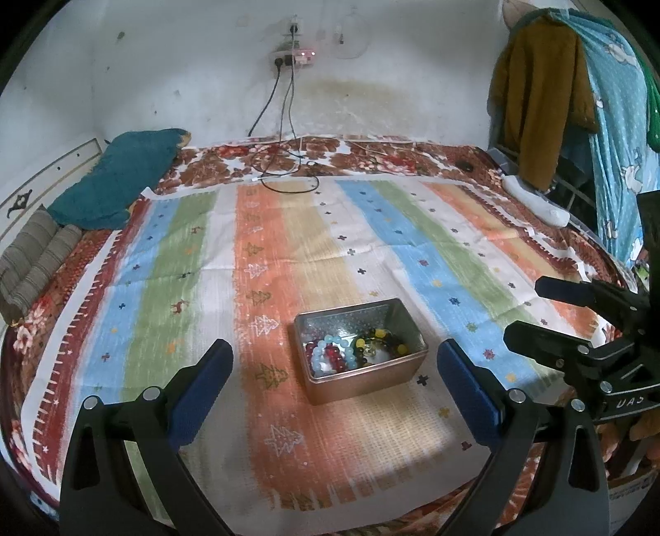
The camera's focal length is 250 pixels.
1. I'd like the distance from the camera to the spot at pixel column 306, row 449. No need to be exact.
The spot at pixel column 306, row 449 sits about 22 centimeters away.
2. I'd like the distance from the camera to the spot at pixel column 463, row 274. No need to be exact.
The spot at pixel column 463, row 274 sits about 48 centimeters away.
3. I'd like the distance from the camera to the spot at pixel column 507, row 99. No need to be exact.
The spot at pixel column 507, row 99 sits about 87 centimeters away.
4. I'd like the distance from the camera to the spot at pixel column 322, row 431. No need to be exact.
The spot at pixel column 322, row 431 sits about 24 centimeters away.
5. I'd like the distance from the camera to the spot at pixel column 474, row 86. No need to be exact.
The spot at pixel column 474, row 86 sits about 94 centimeters away.
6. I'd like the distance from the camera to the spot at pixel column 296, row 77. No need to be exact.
The spot at pixel column 296, row 77 sits about 83 centimeters away.
